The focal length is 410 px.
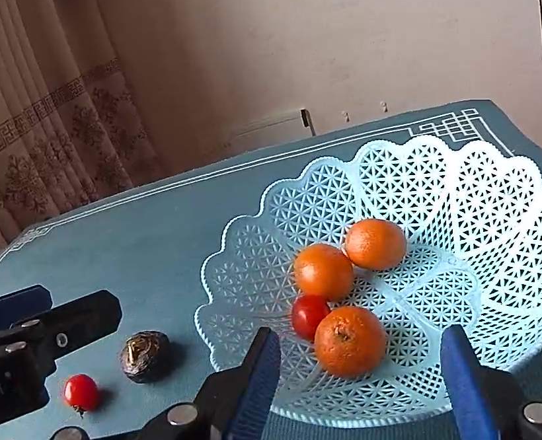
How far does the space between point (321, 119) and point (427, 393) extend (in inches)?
53.03

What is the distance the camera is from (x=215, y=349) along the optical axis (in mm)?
200

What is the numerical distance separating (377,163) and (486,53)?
1.266 m

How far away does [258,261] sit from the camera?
0.911ft

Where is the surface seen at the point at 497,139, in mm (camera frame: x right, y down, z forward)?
(225, -85, 359)

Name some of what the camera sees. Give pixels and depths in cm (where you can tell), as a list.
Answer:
- red cherry tomato (309,315): 23.1 cm
- curtain (1,94)
- dark brown round fruit (141,356): 26.4 cm
- light blue lattice basket (497,193): 23.7 cm

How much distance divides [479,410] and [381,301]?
0.175 m

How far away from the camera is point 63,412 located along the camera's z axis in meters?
0.273

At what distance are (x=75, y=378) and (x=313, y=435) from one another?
185 millimetres

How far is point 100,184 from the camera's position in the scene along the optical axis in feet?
3.825

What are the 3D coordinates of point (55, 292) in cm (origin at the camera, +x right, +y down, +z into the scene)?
(-25.5, 7.9, 42.1)

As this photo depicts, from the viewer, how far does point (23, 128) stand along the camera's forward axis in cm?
80.7

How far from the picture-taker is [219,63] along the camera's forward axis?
1.363 metres

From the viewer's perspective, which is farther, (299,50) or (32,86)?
(299,50)

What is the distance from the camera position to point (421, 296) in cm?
23.5

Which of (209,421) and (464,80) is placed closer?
(209,421)

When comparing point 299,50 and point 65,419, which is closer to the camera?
point 65,419

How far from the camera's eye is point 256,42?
131.2 cm
